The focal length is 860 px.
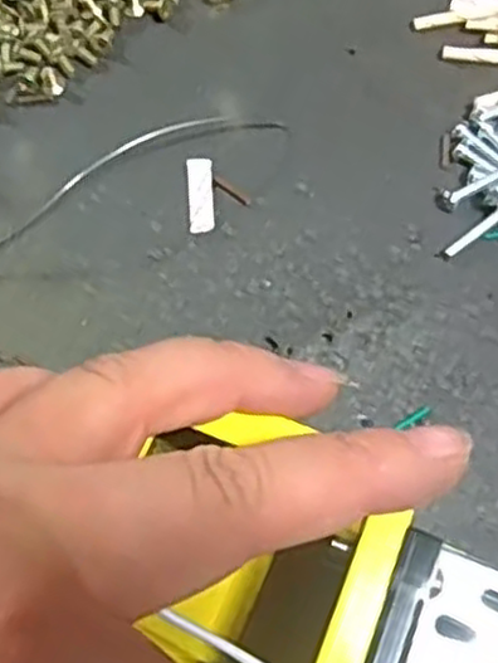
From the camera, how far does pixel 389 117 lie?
0.251 meters

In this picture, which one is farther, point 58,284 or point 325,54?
point 325,54

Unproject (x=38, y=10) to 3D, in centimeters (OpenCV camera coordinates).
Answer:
(-6.6, -10.0, 25.9)

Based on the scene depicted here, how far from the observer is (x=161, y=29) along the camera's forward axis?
262mm

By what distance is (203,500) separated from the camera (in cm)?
14.7

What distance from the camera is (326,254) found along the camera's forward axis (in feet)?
0.775

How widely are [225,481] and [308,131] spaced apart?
13.2 centimetres

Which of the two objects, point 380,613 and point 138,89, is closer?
point 380,613

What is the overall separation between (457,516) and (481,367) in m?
0.038

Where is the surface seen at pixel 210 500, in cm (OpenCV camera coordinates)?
(-0.6, 2.8, 14.8)

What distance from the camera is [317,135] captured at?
0.819 ft

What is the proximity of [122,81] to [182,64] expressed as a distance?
19 mm

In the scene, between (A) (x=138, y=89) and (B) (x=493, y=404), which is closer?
(B) (x=493, y=404)

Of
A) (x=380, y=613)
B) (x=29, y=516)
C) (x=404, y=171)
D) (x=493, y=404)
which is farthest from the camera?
(x=404, y=171)

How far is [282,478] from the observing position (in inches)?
6.02

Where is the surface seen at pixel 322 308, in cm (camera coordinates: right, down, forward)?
(2.0, -0.6, 23.0)

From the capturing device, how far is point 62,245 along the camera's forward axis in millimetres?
238

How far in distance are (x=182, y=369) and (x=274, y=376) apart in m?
0.020

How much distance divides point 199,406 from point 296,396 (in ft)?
0.071

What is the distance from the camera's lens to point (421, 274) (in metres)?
0.233

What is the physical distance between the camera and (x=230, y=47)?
260 millimetres

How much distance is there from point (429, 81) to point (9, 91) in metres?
0.127

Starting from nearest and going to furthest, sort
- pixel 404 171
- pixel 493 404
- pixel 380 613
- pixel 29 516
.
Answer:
1. pixel 29 516
2. pixel 380 613
3. pixel 493 404
4. pixel 404 171
